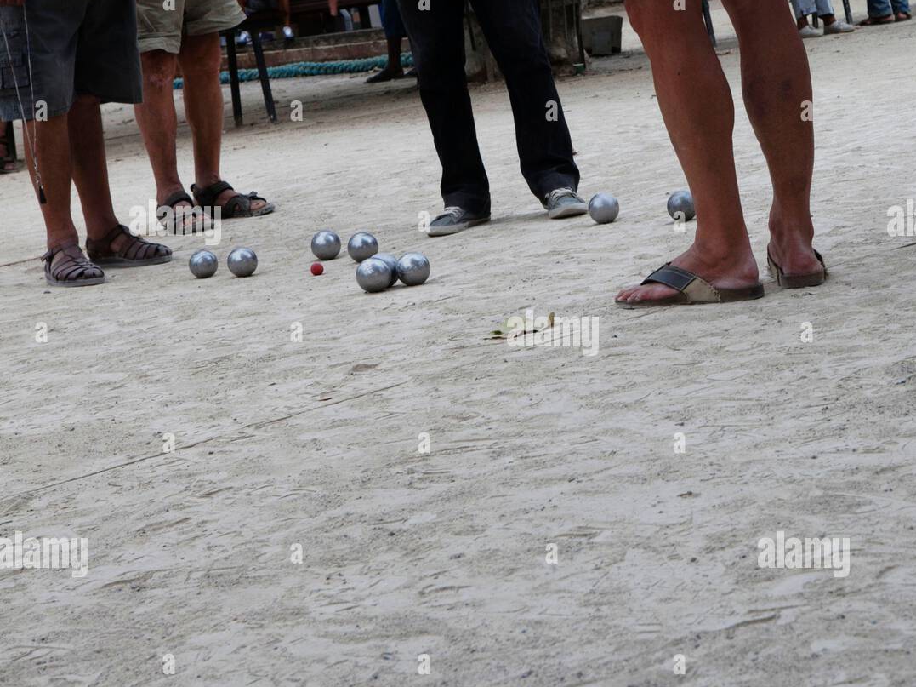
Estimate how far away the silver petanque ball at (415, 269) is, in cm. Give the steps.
Edges: (396, 269), (430, 269)
Actual size ≈ 10.8 cm
Size in the image = 430 - 396 = 34 px
Focal length ≈ 1380 px
Depth = focal length · actual size / size in the image = 1380 · 10.8 / 34 = 438.4 cm
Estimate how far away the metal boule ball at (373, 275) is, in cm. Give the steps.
Edges: (355, 276), (395, 277)
Actual size ≈ 12.5 cm
Size in the image = √((395 - 355)² + (277 - 276)²) = 40 px
Depth = focal length · actual size / size in the image = 1380 · 12.5 / 40 = 431.2 cm
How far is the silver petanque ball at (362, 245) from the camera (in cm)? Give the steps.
Edges: (346, 247), (378, 247)
Actual size ≈ 11.4 cm
Size in the image = 378 - 346 = 32 px
Depth = focal length · actual size / size in the image = 1380 · 11.4 / 32 = 491.6 cm
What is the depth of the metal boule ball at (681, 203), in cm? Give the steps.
Edges: (682, 189), (682, 221)
Actual size ≈ 11.1 cm
Size in the image = 221 - 189 = 32 px
Depth = focal length · actual size / size in the image = 1380 · 11.1 / 32 = 478.7 cm
